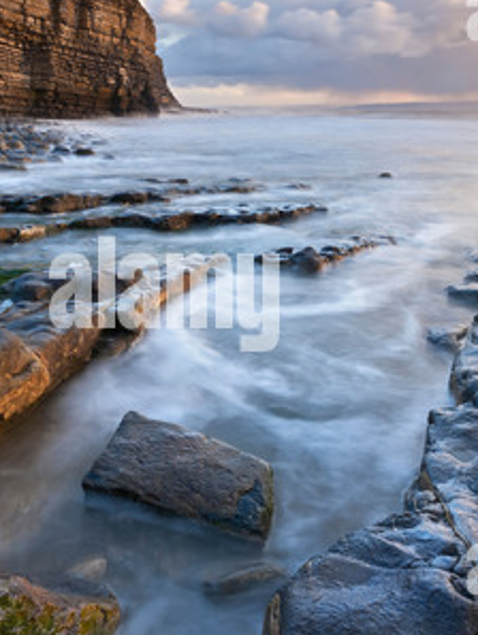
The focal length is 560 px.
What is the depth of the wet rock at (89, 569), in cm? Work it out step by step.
Edge pixels: (67, 571), (106, 570)
Actual size: about 13.0 cm
Size in pixels = sqrt((106 - 67)^2 + (571 - 570)^2) = 39 px
Depth = focal length * actual size / size in pixels = 560 * 13.0 / 39 = 186.7 cm
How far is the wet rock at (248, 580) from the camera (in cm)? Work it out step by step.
Edge pixels: (203, 593), (282, 568)
Actual size: about 26.8 cm
Size in pixels = sqrt((282 - 203)^2 + (593 - 568)^2) = 83 px
Depth = focal length * actual size / size in pixels = 560 * 26.8 / 83 = 180.8 cm
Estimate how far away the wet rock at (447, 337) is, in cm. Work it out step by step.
Edge pixels: (426, 338), (467, 332)
Actual size: about 27.4 cm
Size in pixels = sqrt((467 - 426)^2 + (338 - 332)^2) = 41 px
Depth = focal length * actual size / size in pixels = 560 * 27.4 / 41 = 374.2 cm
